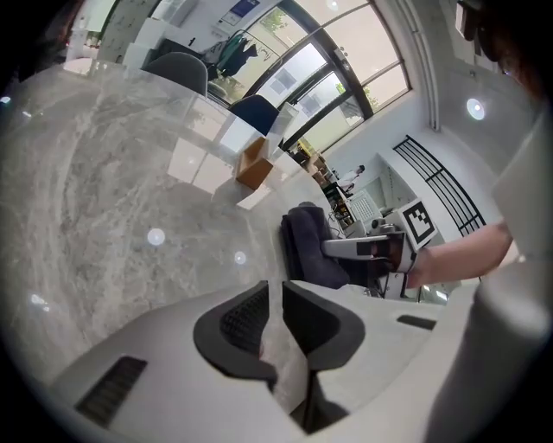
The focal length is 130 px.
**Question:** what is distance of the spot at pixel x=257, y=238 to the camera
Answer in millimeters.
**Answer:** 182 millimeters

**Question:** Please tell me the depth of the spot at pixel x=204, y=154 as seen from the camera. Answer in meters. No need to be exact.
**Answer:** 0.19 meters

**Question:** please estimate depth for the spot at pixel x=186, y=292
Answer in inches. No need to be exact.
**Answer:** 4 inches

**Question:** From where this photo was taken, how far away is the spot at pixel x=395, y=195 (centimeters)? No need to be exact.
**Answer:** 417 centimeters

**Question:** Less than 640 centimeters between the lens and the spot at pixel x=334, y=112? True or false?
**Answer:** True

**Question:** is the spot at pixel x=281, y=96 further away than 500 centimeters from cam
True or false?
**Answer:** False

